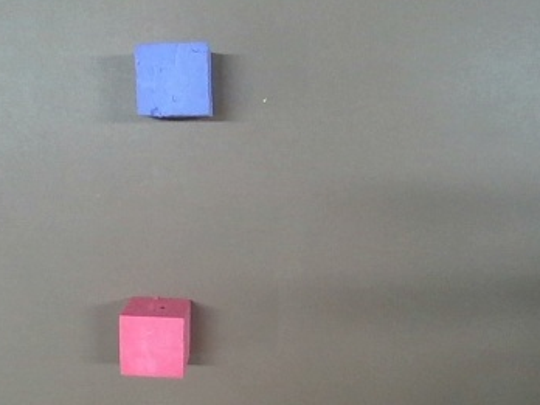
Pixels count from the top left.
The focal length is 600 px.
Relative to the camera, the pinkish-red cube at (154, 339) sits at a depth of 55.2 centimeters.
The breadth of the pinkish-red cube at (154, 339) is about 6.7 centimeters.
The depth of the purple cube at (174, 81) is 50.1 centimeters.
